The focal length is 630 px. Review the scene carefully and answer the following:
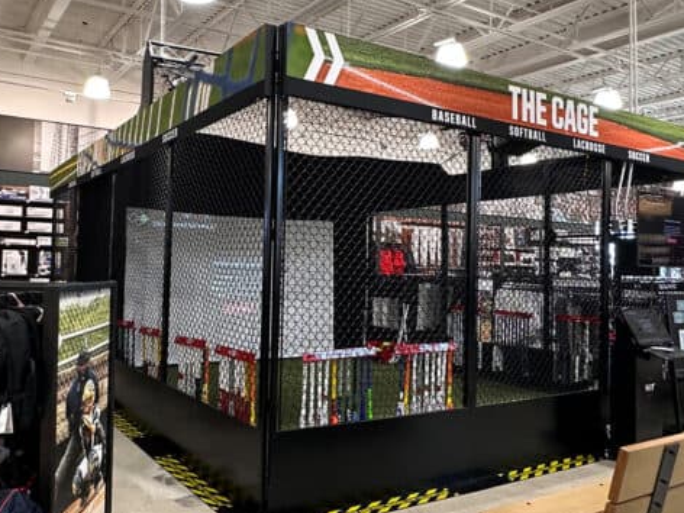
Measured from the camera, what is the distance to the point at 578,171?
5.63 m

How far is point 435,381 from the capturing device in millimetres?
4332

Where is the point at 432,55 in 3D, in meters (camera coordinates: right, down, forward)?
(1.38, -3.22, 10.88)

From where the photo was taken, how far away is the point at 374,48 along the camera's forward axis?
383 centimetres

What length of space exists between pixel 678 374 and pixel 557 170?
1.91m

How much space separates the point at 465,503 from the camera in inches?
152

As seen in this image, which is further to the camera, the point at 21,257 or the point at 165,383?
the point at 21,257

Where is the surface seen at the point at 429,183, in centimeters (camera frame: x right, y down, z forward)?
(91, -77, 720)

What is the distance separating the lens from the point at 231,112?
380cm

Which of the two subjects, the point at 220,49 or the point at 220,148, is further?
the point at 220,49

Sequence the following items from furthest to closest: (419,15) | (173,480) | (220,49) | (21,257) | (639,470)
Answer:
(220,49) > (419,15) > (21,257) > (173,480) > (639,470)

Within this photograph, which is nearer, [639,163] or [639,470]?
[639,470]

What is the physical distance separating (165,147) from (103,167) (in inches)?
61.2

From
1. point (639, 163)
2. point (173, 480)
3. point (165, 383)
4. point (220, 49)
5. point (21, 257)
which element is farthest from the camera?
point (220, 49)

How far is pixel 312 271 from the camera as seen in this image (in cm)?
659

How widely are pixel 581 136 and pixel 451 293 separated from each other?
7.95 feet

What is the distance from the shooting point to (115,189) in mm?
6000

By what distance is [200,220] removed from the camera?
5529mm

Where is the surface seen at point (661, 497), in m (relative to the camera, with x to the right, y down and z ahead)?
(1.17, 0.91, 2.44)

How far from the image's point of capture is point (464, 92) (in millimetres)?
4284

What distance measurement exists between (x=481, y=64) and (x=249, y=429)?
398 inches

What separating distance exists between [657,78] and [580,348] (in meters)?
7.82

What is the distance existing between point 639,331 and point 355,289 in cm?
301
